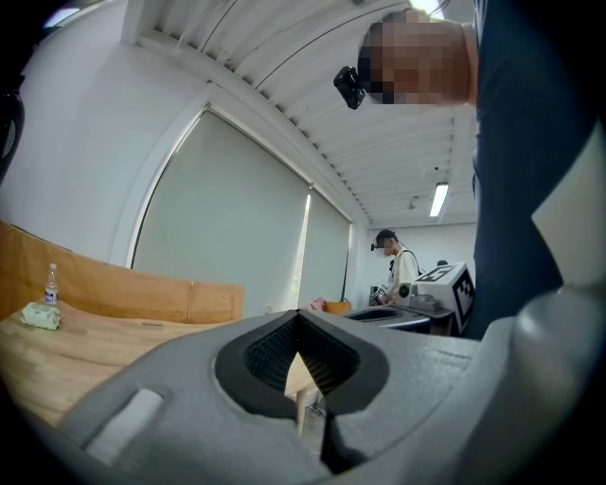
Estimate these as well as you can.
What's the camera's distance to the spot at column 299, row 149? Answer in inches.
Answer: About 71.2 in.
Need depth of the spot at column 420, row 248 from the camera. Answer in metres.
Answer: About 3.074 m.
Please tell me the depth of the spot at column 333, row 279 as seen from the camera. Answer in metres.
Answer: About 2.785 m.
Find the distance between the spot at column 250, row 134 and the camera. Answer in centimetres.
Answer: About 140.3 cm.
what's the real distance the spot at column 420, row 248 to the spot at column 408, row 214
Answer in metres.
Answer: About 0.944 m.
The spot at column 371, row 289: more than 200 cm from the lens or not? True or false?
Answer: True.
